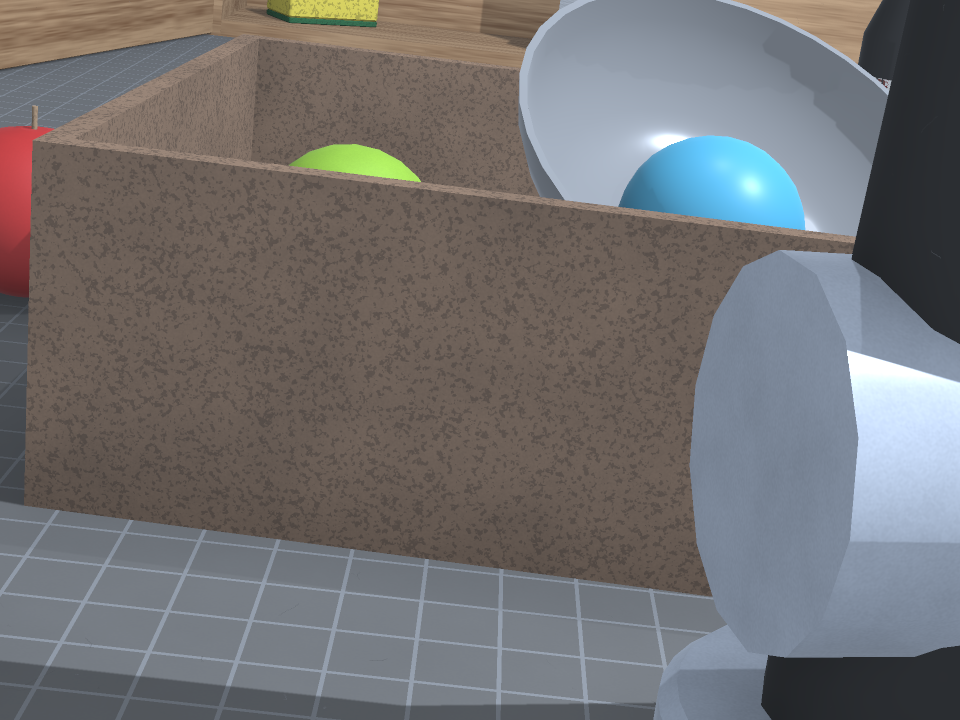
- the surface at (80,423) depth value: 0.497 m
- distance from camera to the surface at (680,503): 0.491 m
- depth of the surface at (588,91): 0.613 m
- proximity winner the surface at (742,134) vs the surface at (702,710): The surface at (702,710)
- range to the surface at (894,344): 0.304 m
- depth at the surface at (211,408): 0.492 m
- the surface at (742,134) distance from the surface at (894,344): 0.349 m
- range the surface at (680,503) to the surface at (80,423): 0.192 m
